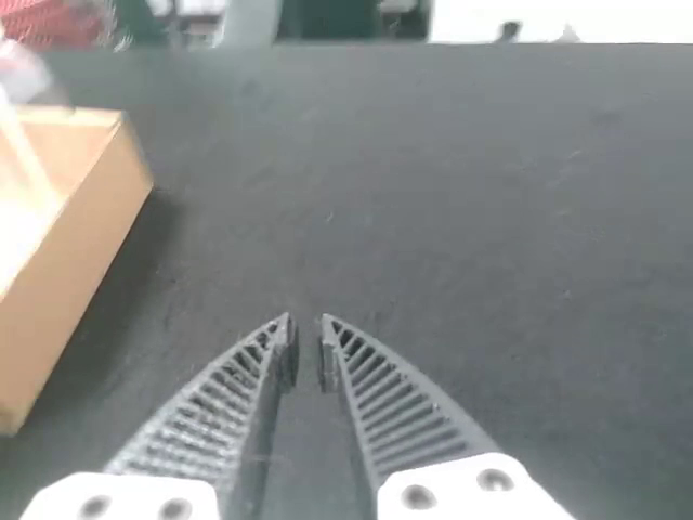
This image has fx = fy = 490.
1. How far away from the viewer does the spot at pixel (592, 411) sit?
19.9 centimeters
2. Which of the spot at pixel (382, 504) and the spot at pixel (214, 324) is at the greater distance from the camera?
the spot at pixel (214, 324)
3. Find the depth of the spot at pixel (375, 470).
8.3 centimeters
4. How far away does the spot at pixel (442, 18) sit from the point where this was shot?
149.4 centimeters
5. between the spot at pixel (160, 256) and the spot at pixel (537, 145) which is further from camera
the spot at pixel (537, 145)
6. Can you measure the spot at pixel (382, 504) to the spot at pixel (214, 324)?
17.0 centimeters
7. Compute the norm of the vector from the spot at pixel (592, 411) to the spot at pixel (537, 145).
18.1 centimeters
